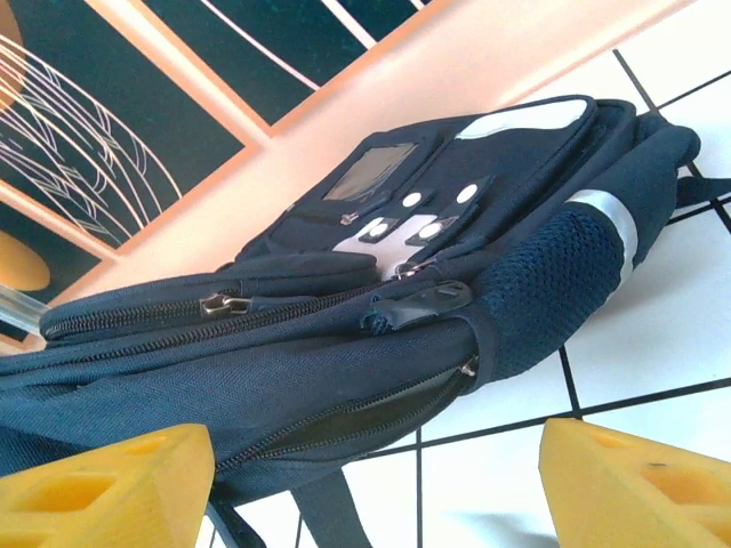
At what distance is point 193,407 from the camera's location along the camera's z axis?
0.152m

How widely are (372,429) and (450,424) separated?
5.20 inches

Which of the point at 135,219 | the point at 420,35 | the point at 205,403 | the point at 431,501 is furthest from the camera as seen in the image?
the point at 135,219

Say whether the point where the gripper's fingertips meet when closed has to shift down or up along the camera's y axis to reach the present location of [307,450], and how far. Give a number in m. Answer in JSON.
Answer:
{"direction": "down", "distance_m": 0.026}

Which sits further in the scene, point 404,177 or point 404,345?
point 404,177

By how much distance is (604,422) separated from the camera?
0.226 metres

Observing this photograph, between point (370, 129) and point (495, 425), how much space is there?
1.116 feet

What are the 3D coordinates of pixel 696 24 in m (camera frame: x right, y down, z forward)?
(0.246, -0.189, 0.333)

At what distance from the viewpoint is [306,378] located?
0.517 ft

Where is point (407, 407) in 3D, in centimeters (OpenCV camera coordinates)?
(1.6, 4.9, 17.2)

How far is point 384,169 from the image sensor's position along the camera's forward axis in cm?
39.0

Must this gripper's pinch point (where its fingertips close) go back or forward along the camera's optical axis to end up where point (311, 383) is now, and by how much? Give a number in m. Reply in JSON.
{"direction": "forward", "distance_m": 0.065}

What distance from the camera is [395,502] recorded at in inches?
10.89

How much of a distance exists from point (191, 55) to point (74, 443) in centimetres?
41.0

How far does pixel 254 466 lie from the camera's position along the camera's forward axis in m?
0.154

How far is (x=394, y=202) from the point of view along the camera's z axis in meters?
0.333

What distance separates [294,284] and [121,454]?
135mm

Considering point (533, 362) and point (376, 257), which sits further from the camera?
point (376, 257)

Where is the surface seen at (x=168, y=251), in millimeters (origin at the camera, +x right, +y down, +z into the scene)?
(-291, -40, 665)

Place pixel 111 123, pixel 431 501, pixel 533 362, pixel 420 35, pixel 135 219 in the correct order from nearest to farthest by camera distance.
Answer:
pixel 533 362 → pixel 431 501 → pixel 420 35 → pixel 111 123 → pixel 135 219

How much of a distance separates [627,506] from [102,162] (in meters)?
0.637

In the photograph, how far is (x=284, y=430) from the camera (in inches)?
6.09

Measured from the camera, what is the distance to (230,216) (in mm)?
601

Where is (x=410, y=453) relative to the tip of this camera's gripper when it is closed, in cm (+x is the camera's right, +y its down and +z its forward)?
(2.7, 7.8, 19.6)

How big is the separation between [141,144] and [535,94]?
0.441 m

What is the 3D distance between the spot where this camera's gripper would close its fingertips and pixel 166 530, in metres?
0.041

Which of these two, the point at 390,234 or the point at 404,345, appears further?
the point at 390,234
